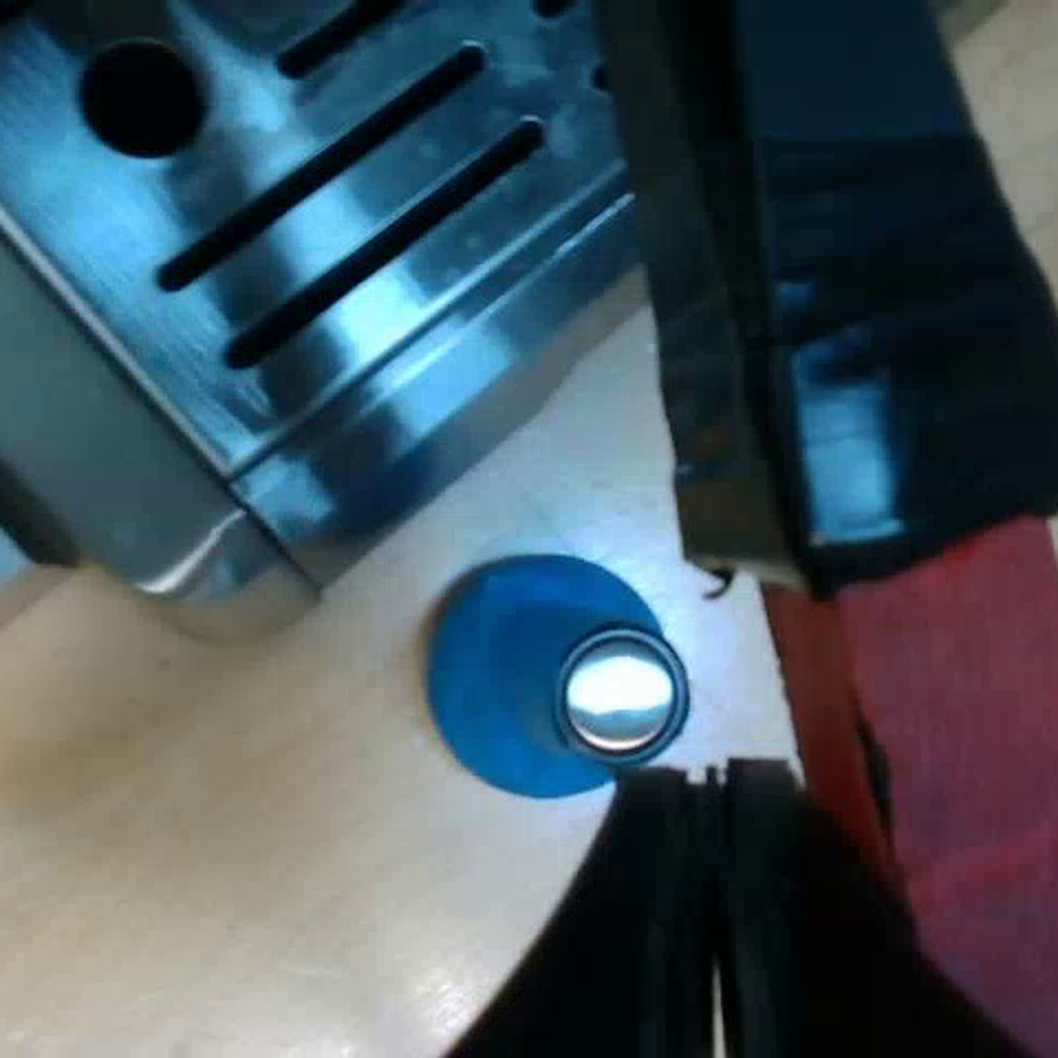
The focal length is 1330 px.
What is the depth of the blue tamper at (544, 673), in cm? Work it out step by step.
True size ≈ 5.2 cm
Endpoints: (438, 735), (650, 612)
Size in pixels = √((650 − 438)² + (735 − 612)²) = 245 px
Depth = focal length × true size / size in pixels = 1330 × 5.2 / 245 = 28.2 cm
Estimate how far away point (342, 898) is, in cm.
27.2
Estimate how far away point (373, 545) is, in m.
0.267
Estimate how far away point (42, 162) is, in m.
0.205
